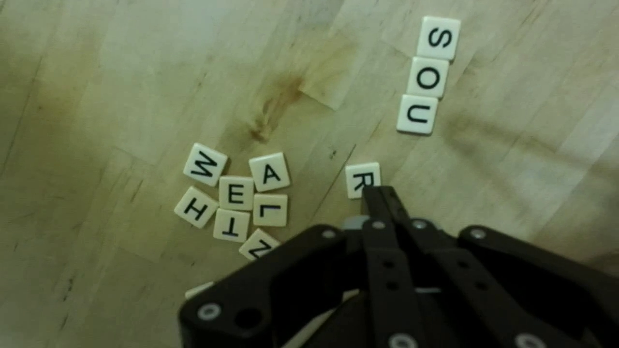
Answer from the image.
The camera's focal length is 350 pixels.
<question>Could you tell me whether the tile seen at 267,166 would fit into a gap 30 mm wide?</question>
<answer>yes</answer>
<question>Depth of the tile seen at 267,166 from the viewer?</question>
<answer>about 190 mm</answer>
